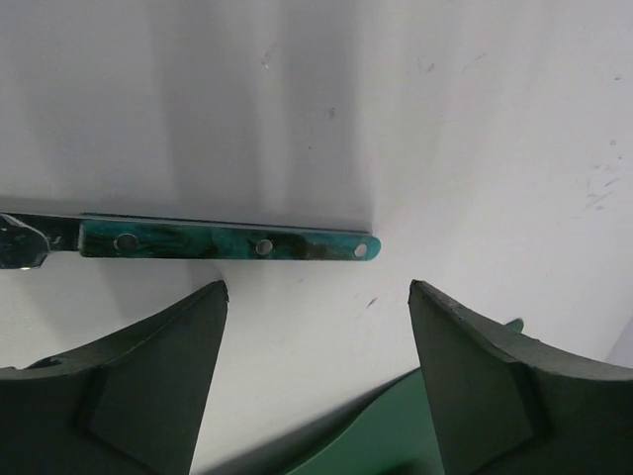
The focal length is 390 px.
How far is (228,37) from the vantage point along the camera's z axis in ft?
0.346

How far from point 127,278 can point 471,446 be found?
11.0 centimetres

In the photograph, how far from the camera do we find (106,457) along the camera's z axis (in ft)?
0.233

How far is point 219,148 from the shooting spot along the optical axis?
0.390 feet

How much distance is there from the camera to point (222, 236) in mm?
129

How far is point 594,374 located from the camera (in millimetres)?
60

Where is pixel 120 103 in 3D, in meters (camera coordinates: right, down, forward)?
(-0.052, -0.037, 0.101)

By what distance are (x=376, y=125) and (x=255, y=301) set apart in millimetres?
82

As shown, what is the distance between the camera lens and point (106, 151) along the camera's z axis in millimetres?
105

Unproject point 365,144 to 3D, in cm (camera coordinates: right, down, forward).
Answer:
(1.7, -3.7, 14.4)

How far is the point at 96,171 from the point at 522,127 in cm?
17.7

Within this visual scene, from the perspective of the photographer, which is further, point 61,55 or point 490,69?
point 490,69

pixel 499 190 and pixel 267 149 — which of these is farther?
pixel 499 190

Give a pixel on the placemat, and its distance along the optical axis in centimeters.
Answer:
(396, 427), 25.7 centimeters

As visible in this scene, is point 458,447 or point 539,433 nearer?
point 539,433

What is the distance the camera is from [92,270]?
0.390ft

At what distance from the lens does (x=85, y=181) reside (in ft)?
0.348

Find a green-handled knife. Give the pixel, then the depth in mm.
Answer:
(228, 242), 131 mm

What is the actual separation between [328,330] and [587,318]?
11.29 inches
